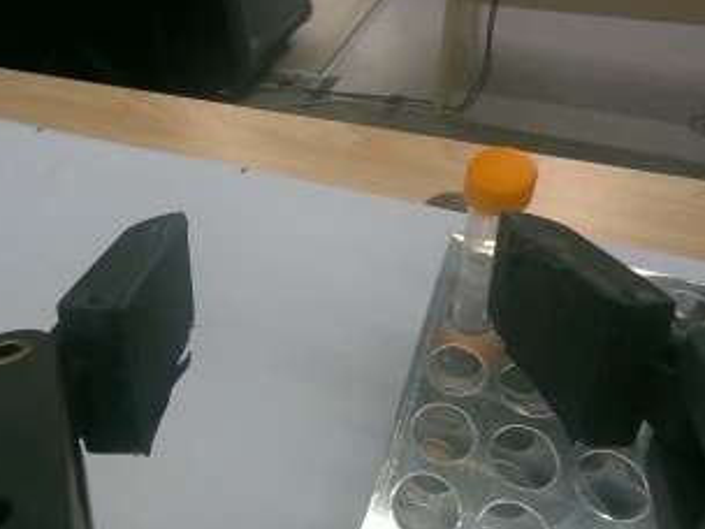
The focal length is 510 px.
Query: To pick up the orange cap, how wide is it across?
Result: 1.9cm
